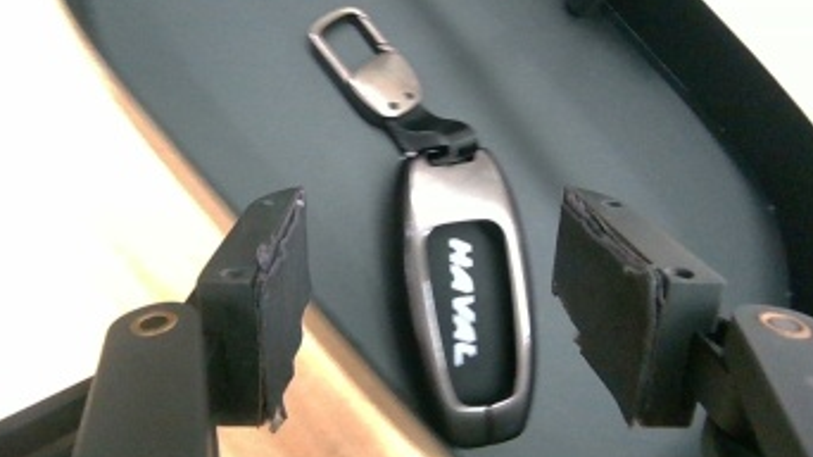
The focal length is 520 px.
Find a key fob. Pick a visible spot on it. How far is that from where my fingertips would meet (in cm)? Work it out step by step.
Where the fingertips would meet: at (429, 227), depth ≈ 11.2 cm
Key fob: at (464, 267), depth ≈ 15.2 cm
Ahead = object depth - fingertip depth = 15.2 - 11.2 = 4.0 cm
Right of the fingertips ≈ 1.3 cm
Down from the fingertips ≈ 1.4 cm
Total distance = √(ahead² + right² + down²) = √(4.0² + 1.3² + 1.4²) = 4.4 cm
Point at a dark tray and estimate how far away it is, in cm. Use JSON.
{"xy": [662, 124], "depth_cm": 18.8}
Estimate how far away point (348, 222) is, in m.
0.17
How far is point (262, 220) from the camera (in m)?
0.09
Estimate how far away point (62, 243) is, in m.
0.15
